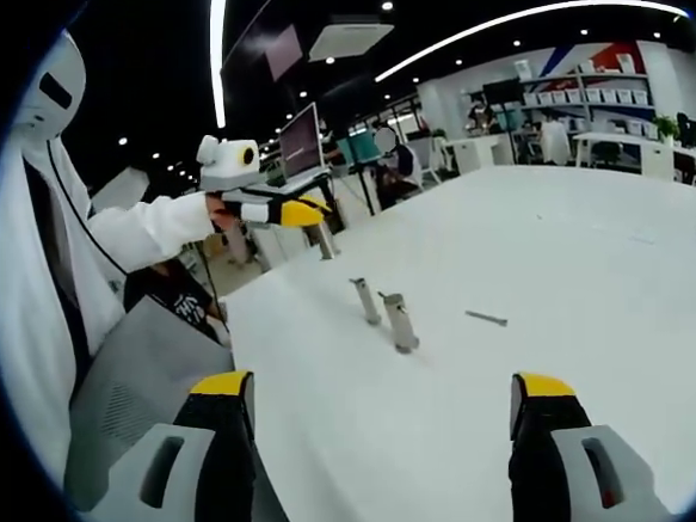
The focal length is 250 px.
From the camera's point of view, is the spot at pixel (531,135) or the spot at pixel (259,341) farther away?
spot at pixel (531,135)

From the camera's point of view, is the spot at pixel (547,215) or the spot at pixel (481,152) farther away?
spot at pixel (481,152)

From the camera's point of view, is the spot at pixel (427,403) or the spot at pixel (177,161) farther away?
spot at pixel (177,161)

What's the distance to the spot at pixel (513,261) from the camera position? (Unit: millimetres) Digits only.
315

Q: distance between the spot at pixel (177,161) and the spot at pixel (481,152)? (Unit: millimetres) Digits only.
5617

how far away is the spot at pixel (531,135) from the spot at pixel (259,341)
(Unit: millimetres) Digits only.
4878

